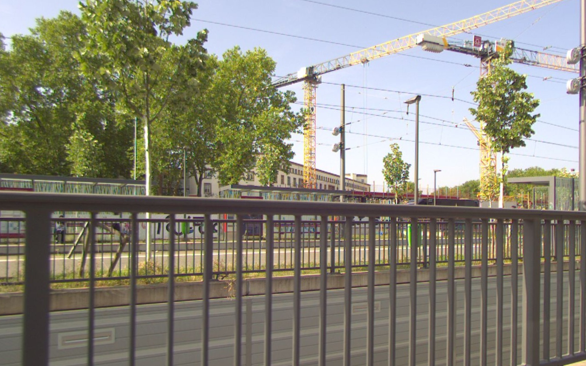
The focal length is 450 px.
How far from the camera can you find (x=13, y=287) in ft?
20.5

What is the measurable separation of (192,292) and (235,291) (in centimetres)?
70

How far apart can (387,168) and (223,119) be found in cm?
1634

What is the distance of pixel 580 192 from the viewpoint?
15780 mm

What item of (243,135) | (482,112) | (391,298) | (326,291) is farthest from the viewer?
(243,135)

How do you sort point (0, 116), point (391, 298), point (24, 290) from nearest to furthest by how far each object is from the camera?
point (24, 290) → point (391, 298) → point (0, 116)

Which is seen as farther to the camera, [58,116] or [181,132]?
[58,116]

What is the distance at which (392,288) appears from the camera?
9181 millimetres

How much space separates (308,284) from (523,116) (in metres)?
8.00

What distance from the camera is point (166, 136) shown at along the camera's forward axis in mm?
39502

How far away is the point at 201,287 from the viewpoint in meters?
7.33

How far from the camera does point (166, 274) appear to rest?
7.64 m

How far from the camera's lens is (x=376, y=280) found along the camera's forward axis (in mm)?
9050

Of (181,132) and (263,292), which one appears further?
(181,132)

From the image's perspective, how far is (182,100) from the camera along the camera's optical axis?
9020mm

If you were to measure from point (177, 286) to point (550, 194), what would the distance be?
14637 millimetres

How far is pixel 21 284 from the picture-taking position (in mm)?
7041

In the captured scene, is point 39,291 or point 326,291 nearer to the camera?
point 39,291

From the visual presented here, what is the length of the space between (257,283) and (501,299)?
659 cm

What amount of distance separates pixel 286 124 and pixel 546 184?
26633mm

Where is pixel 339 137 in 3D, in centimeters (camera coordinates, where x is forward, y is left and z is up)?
(2928, -295, 277)

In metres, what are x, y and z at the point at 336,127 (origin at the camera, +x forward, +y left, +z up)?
(29.18, -2.79, 3.38)

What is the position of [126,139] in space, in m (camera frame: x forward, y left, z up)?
(47.66, 17.21, 4.24)
